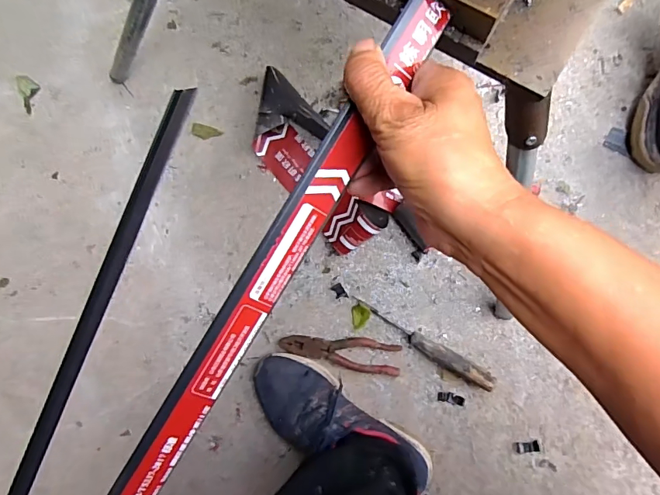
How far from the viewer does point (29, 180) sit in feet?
2.358

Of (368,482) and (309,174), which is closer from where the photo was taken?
(309,174)

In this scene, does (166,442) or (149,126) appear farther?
(149,126)

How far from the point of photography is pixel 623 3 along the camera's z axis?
0.611 m

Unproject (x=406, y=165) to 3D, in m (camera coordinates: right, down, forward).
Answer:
(0.042, -0.045, 0.247)

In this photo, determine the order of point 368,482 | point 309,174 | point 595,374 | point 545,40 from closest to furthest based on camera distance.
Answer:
point 595,374 < point 309,174 < point 545,40 < point 368,482

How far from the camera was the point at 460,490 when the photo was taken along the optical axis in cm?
64.7

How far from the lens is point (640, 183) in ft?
1.995

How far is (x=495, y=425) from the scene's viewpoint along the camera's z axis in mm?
641

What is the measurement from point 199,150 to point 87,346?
363 millimetres

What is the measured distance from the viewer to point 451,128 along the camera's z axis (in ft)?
0.796

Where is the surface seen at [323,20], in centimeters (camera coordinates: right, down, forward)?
(-1.1, -33.6, 66.7)

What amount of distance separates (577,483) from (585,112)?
20.10 inches

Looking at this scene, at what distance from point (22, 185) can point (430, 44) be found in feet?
2.342

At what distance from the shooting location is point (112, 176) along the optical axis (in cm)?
70.6

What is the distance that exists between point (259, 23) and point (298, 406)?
1.855 feet

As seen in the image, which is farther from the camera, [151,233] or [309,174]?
[151,233]

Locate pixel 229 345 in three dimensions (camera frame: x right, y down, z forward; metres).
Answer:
(-0.068, 0.066, 0.300)

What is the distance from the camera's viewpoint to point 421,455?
621mm

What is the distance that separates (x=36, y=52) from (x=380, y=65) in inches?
27.57

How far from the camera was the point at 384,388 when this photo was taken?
0.662 metres

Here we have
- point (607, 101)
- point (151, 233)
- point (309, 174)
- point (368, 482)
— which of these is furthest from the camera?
point (151, 233)

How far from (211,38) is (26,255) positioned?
1.524 feet
